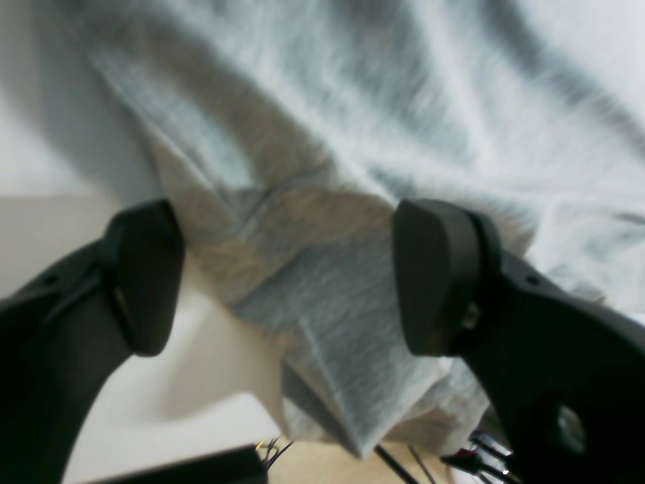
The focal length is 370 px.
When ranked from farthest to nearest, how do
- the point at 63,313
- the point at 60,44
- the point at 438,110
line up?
the point at 438,110 → the point at 60,44 → the point at 63,313

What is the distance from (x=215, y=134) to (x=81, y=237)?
49 mm

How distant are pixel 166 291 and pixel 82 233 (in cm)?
3.3

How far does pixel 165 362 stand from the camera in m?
0.119

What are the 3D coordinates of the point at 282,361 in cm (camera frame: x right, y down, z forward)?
(-1.6, 4.6, 14.0)

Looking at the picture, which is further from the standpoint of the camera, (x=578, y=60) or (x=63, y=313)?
(x=578, y=60)

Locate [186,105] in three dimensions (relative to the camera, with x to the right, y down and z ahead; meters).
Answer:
(-0.039, -0.039, 0.101)

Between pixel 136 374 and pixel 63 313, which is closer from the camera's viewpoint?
pixel 63 313

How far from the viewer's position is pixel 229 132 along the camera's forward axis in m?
0.099

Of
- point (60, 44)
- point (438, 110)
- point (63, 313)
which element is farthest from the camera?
point (438, 110)

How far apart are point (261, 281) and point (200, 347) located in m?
0.037

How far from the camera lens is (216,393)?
13.0 centimetres

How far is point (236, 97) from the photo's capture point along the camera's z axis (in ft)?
0.337

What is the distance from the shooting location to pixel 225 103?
10.2 cm

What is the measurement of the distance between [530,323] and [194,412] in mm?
112

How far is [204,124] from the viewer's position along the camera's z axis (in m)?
0.098

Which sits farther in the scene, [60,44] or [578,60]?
[578,60]

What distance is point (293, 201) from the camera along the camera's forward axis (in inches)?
4.17

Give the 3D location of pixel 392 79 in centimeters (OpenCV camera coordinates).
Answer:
(2.3, -5.3, 12.1)

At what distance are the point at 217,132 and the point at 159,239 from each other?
3.3 centimetres

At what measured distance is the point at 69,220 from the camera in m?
0.098

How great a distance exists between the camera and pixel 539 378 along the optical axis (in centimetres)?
7.1

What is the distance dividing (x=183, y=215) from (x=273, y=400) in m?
0.085
